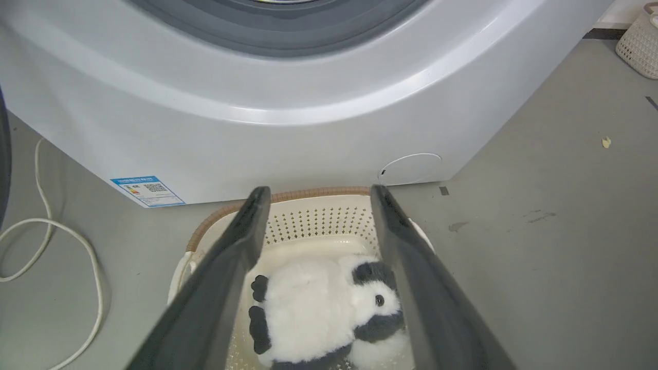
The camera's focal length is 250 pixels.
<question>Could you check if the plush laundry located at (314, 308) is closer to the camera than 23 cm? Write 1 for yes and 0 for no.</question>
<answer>0</answer>
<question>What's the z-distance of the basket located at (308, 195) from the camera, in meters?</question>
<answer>~0.361 m</answer>
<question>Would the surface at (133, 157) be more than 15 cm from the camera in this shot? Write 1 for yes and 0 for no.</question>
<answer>1</answer>
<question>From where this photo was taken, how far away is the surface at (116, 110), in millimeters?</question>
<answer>~266 mm</answer>
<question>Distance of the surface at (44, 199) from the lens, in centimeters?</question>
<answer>~50.0 cm</answer>
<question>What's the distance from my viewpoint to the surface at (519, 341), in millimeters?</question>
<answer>~397 mm</answer>
